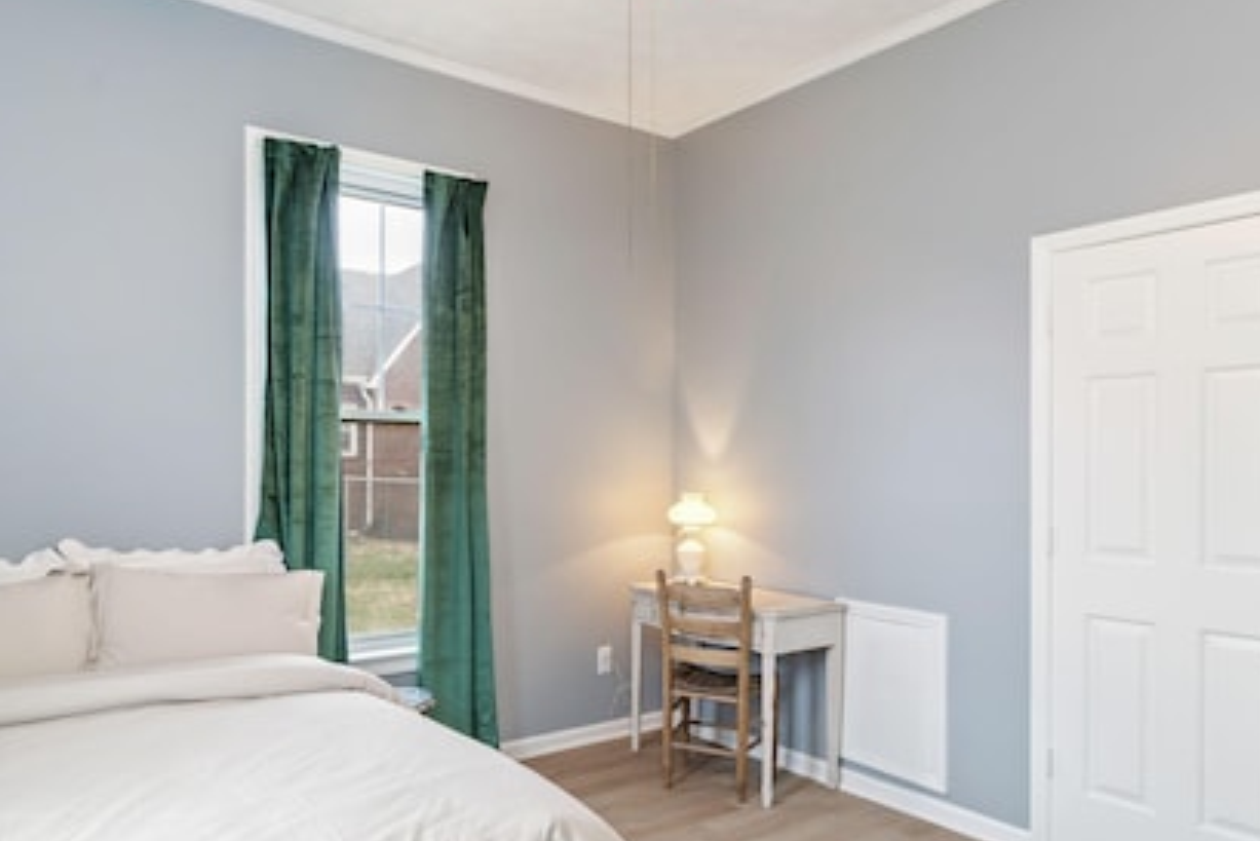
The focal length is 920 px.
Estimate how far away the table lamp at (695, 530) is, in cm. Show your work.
Endpoints: (687, 491), (700, 580)
Actual span ~ 40.3 cm
Apparent span = sqrt((700 - 687)**2 + (580 - 491)**2) = 90 px
Distance = focal length * actual span / apparent span = 920 * 40.3 / 90 = 412.0 cm
